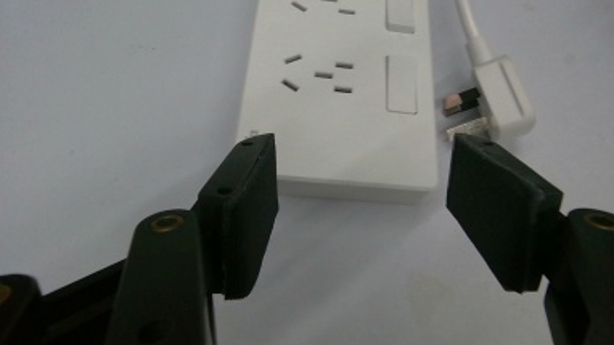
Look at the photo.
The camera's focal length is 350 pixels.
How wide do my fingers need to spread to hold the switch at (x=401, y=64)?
~1.3 centimeters
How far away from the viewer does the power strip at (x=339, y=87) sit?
~15.3 centimeters
